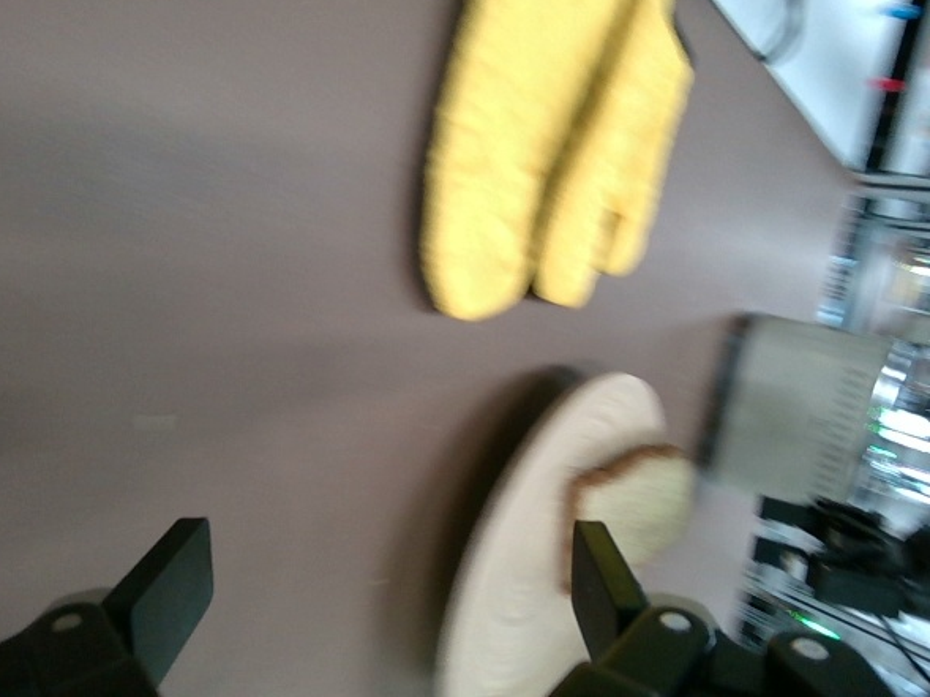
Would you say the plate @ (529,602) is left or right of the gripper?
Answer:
Right for the plate @ (529,602).
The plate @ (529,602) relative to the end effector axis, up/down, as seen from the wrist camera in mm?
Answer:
Roughly 192 mm down.
